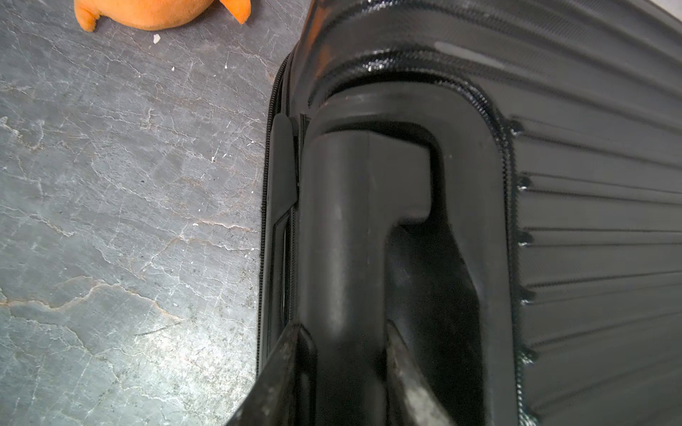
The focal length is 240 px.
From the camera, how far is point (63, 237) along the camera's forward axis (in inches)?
8.72

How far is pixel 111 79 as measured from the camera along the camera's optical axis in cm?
24.3

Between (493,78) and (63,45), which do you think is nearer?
(493,78)

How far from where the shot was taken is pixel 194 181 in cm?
25.7

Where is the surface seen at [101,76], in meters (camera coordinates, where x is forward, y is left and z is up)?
(0.240, 0.242, 0.122)

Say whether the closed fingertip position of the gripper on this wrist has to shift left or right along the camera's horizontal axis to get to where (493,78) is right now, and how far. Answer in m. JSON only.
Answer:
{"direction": "right", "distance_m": 0.057}

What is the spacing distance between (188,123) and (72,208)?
0.128 m

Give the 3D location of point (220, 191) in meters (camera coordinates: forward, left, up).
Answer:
(0.264, 0.132, 0.015)

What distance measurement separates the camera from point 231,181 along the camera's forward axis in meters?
0.268

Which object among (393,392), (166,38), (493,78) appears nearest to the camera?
(393,392)

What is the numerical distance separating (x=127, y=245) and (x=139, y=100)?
0.140 metres

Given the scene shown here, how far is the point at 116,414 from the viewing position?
0.221m

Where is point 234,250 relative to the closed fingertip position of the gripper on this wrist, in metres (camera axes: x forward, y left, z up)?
(0.167, 0.117, 0.005)

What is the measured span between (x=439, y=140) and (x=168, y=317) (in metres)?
0.289

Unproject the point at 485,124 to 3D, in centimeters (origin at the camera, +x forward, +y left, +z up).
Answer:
(8.6, -5.2, 2.7)

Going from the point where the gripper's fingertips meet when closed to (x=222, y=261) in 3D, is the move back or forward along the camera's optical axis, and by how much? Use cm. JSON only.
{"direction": "forward", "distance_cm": 16.3}

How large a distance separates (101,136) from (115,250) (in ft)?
0.350

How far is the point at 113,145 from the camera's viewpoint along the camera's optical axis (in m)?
0.238

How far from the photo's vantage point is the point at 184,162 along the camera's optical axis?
0.256m

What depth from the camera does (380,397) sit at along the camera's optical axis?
6.9cm

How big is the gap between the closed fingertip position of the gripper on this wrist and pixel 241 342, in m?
0.212

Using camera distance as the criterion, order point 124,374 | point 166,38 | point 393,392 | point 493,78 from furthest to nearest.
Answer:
point 166,38
point 124,374
point 493,78
point 393,392

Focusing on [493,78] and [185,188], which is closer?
[493,78]

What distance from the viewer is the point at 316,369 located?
0.068 metres

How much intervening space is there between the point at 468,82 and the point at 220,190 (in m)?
0.254

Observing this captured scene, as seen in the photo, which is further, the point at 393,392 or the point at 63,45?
the point at 63,45

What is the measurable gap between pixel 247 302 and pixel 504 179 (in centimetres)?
26.1
